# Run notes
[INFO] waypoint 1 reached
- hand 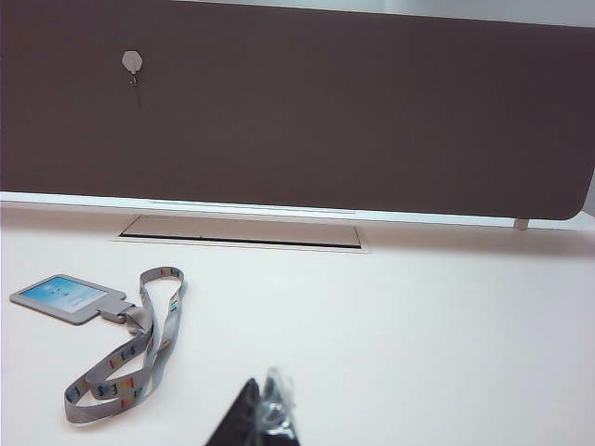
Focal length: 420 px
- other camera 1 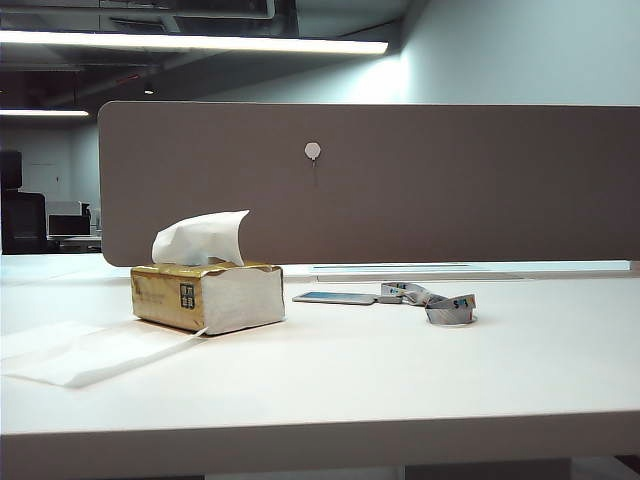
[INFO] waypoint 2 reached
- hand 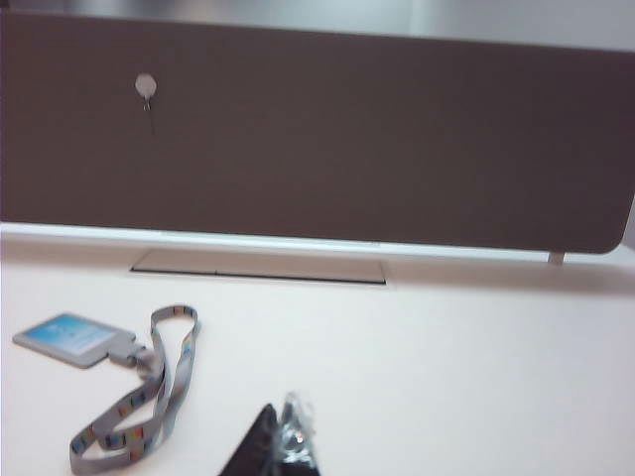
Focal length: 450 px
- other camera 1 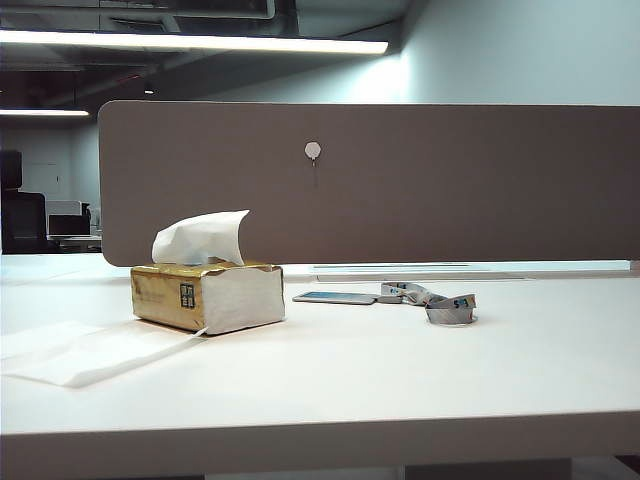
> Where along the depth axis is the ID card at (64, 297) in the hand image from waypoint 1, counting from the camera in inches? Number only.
18.4
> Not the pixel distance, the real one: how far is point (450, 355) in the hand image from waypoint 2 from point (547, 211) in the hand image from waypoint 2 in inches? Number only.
15.1
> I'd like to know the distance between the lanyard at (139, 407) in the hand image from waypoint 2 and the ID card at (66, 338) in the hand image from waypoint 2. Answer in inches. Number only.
5.8
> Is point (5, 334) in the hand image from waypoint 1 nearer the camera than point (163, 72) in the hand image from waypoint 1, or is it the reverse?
point (5, 334) in the hand image from waypoint 1
